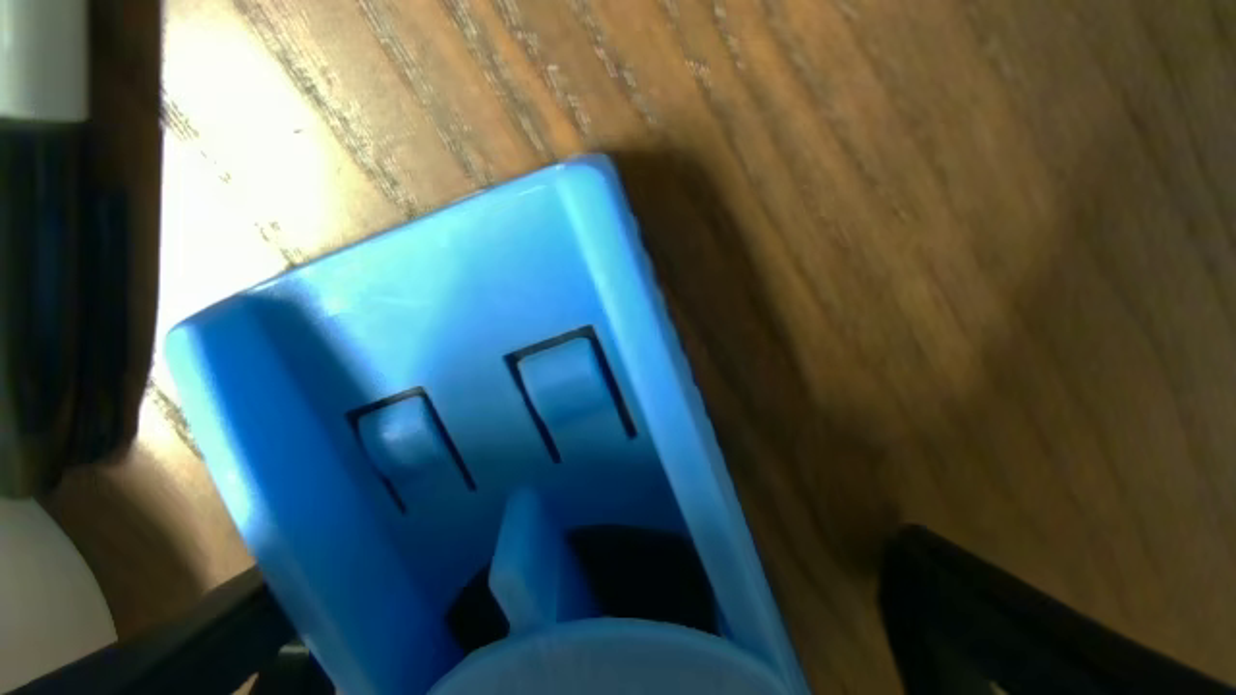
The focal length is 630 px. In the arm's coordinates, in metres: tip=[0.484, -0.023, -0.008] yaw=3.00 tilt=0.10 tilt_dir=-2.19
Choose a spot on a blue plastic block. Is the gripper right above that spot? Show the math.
Blue plastic block: pixel (449, 369)
Going straight down, the gripper lands at: (610, 574)
Error right in the picture ≈ -0.020 m
Error up in the picture ≈ 0.036 m
Picture right, in the arm's axes = (cos(yaw), sin(yaw)) = (cos(3.00), sin(3.00)) = (-0.990, 0.141)
Picture up, in the arm's axes = (-sin(yaw), cos(yaw)) = (-0.141, -0.990)
Move = error right · picture right + error up · picture up = -0.020 · (-0.990, 0.141) + 0.036 · (-0.141, -0.990) = (0.015, -0.038) m
Goal = tip + move = (0.484, -0.023) + (0.015, -0.038) = (0.499, -0.061) m
Length of the move = √(0.015² + (-0.038)²) = 0.041 m
Lined up (within 0.02 m)? 0.041 ≥ 0.02, so no
